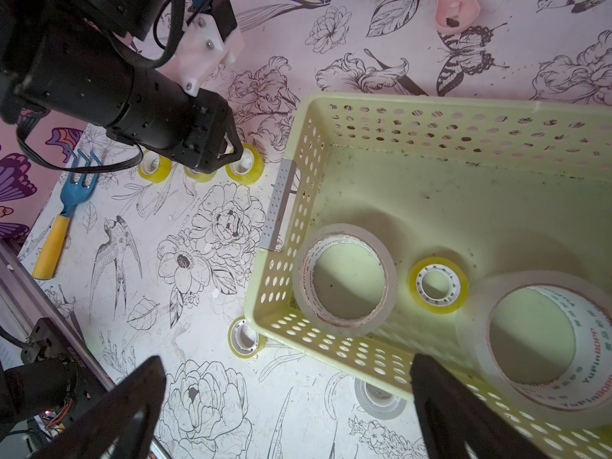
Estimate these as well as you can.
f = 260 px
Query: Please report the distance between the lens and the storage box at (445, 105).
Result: approximately 8.4 in
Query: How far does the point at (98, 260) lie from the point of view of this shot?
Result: approximately 15.3 in
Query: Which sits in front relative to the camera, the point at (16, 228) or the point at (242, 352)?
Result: the point at (242, 352)
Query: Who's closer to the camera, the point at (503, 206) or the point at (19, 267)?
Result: the point at (503, 206)
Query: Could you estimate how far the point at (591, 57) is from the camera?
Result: approximately 10.4 in
